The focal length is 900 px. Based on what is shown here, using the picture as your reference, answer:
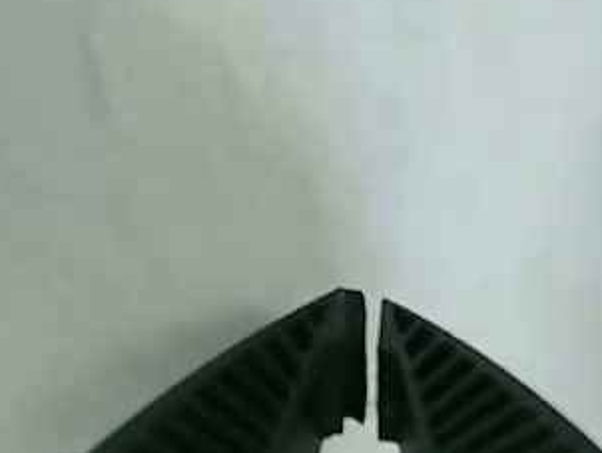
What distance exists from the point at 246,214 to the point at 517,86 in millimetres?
46

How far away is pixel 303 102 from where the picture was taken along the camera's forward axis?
0.441 feet

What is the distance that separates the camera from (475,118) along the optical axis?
13.5 cm

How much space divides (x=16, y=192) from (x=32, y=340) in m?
0.021

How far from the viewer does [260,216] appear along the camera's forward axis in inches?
5.34

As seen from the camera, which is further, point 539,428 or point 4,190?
point 4,190

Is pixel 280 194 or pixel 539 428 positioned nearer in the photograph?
pixel 539 428

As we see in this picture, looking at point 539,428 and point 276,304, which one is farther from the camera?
point 276,304

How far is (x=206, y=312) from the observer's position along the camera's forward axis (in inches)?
5.38

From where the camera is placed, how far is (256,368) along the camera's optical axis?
0.114 m

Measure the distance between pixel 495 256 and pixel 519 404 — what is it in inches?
1.42

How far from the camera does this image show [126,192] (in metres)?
0.135

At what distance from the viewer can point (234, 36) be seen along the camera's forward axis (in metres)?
0.134

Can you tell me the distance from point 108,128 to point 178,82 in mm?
12

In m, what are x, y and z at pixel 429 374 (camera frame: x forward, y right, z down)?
(0.113, 0.016, 0.019)

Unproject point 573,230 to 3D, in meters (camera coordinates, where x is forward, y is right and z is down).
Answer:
(0.136, 0.042, 0.001)

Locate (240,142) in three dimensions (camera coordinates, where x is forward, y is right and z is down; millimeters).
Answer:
(135, -9, -12)

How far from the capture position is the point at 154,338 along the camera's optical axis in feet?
0.450

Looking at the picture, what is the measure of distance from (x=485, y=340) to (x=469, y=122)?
0.110ft

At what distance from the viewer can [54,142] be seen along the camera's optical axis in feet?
0.443
